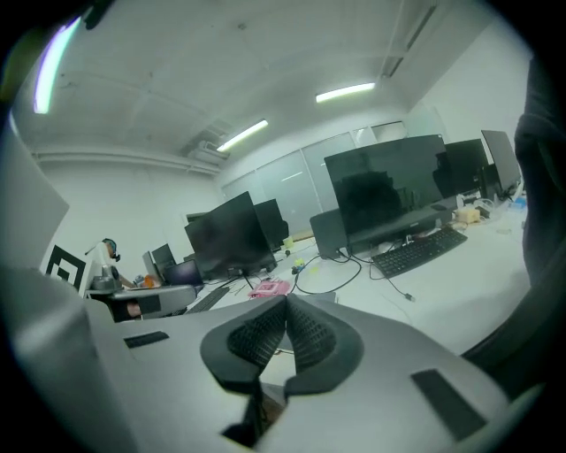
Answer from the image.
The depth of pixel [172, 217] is 2.45 m.
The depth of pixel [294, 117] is 3.04 m.
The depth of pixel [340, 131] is 2.88 m.
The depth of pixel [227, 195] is 3.88 m.
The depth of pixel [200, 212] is 3.20 m.
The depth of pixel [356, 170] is 0.48 m.
